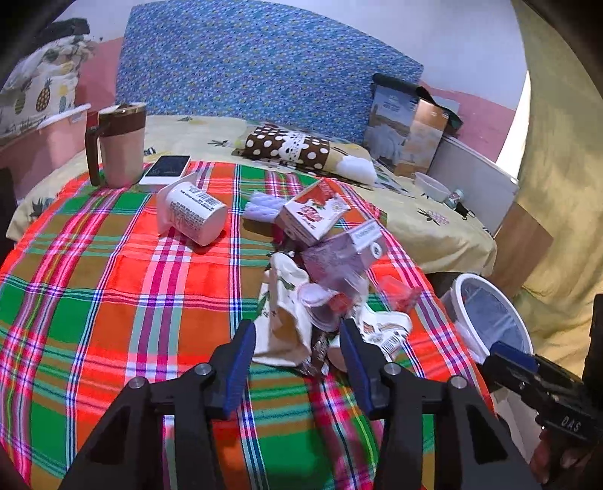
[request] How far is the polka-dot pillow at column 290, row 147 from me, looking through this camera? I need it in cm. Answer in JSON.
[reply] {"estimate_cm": 70.0}
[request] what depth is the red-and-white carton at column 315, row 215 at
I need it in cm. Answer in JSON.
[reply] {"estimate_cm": 24.0}
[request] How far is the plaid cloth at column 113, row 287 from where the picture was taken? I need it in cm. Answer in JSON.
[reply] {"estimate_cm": 16.3}
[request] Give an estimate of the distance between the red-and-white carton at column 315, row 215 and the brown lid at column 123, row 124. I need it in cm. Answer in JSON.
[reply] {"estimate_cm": 31.6}
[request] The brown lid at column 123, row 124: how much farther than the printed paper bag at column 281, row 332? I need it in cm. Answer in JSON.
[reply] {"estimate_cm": 7.1}
